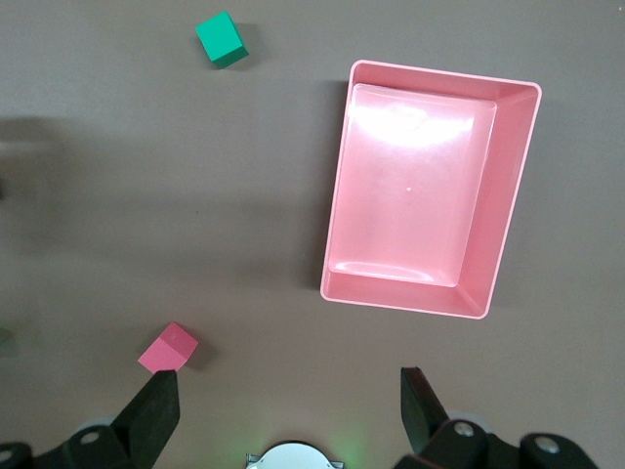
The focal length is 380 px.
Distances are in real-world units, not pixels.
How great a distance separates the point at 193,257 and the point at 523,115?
0.542 metres

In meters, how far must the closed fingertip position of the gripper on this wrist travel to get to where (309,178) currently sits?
0.464

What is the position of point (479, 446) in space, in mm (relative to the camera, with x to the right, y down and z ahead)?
(43, 54, 97)

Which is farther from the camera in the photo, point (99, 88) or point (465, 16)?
point (99, 88)

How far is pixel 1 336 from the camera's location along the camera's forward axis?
68.7 centimetres

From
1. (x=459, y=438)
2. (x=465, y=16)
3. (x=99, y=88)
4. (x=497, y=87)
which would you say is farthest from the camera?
(x=99, y=88)

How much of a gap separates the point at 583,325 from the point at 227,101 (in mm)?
702

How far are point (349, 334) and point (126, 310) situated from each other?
1.301 feet

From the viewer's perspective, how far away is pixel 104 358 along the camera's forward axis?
69.1cm

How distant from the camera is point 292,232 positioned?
2.046 feet

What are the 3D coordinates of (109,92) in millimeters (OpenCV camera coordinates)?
(-318, -223, 580)

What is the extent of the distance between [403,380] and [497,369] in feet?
2.065

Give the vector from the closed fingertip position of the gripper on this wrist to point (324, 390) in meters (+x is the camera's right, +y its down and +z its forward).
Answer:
(0.029, 0.223, 0.528)

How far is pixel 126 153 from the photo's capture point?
60.2 centimetres

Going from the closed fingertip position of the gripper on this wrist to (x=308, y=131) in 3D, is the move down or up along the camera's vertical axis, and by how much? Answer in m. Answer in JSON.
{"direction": "up", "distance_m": 0.222}

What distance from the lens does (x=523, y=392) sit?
0.679 meters

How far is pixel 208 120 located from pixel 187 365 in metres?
0.435

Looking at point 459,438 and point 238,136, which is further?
point 238,136

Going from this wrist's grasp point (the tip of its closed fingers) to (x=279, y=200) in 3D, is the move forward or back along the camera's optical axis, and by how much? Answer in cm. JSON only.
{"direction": "forward", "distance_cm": 44.8}

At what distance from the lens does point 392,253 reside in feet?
2.053

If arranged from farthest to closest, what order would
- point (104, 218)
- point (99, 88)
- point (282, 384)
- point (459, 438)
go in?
point (282, 384) > point (104, 218) > point (99, 88) > point (459, 438)

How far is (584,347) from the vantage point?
65.4 centimetres

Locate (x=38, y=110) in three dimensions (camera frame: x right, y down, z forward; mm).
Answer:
(-435, -197, 590)

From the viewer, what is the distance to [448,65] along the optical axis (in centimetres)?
55.6

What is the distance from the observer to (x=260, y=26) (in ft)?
1.812

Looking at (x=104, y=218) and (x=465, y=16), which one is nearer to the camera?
(x=465, y=16)

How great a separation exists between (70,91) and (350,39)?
43.7 centimetres
